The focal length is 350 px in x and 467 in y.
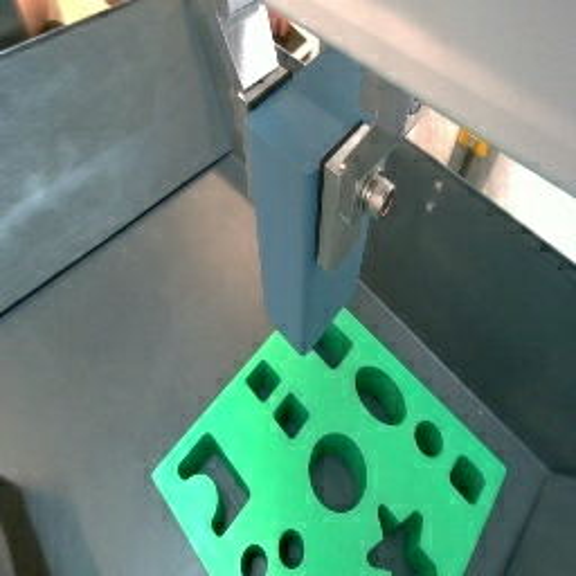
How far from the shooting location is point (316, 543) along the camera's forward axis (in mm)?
287

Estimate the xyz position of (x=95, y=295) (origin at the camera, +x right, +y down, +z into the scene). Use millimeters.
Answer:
(-241, 8, 452)

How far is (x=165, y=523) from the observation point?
0.34 m

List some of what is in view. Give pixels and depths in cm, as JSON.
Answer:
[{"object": "board", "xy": [235, 464], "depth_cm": 31.4}]

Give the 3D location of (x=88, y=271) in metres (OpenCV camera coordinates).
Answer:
(-0.259, -0.017, 0.469)

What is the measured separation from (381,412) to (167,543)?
23.5cm

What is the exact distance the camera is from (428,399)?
1.130 feet

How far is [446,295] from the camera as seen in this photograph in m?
0.39

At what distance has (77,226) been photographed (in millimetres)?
468

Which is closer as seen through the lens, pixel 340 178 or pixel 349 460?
pixel 340 178

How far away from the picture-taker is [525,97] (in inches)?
2.39

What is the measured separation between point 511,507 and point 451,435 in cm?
9.3

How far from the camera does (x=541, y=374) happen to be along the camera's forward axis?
1.106 ft

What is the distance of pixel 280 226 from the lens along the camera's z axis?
13.6 cm

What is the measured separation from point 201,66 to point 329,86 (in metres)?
0.47

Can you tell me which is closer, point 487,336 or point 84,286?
point 487,336

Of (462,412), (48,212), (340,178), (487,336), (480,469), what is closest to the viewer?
(340,178)

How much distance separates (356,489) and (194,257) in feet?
0.98
